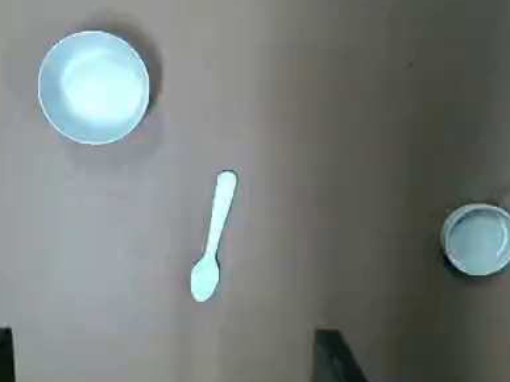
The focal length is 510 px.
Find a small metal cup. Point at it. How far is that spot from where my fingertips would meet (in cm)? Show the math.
Where the fingertips would meet: at (166, 337), depth ~ 15.6 cm
Small metal cup: at (479, 240), depth ~ 59.7 cm
Forward = object depth - fingertip depth = 59.7 - 15.6 = 44.1 cm
Right of the fingertips ~ 34.4 cm
Down from the fingertips ~ 3.0 cm
Distance = sqrt(forward**2 + right**2 + down**2) = sqrt(44.1**2 + 34.4**2 + 3.0**2) = 56.0 cm
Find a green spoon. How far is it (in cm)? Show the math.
Pixel: (215, 233)
Edges: (200, 302), (225, 170)
Size in pixels = sqrt((225 - 200)**2 + (302 - 170)**2) = 134 px
Actual size ~ 16.5 cm
Distance = focal length * actual size / size in pixels = 510 * 16.5 / 134 = 62.8 cm
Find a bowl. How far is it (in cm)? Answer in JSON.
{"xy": [94, 86], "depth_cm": 58.0}
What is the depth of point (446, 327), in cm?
62.5
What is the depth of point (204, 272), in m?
0.615
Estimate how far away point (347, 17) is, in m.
0.568
